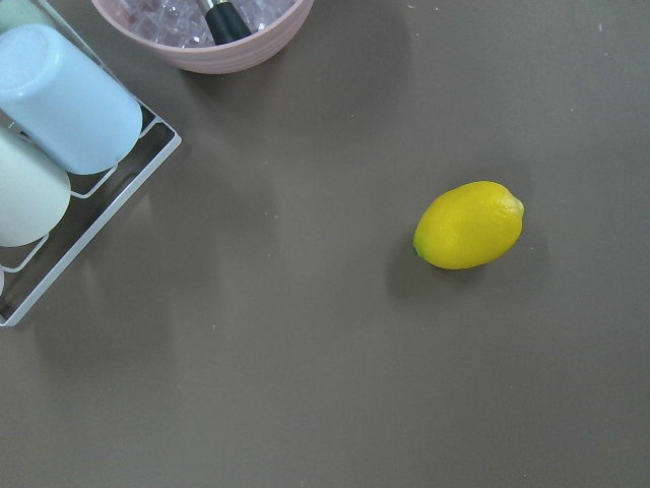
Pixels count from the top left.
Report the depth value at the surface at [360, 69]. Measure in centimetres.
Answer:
Roughly 45.0 centimetres from the viewpoint.
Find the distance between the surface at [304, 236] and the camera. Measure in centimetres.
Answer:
42.5 centimetres or so.
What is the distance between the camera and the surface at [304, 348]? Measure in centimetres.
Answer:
I'd say 40.9 centimetres.
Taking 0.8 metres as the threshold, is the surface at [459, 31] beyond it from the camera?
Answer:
no
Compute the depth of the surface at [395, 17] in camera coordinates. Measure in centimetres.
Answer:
45.8 centimetres or so.
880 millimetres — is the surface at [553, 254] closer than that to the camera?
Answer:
yes
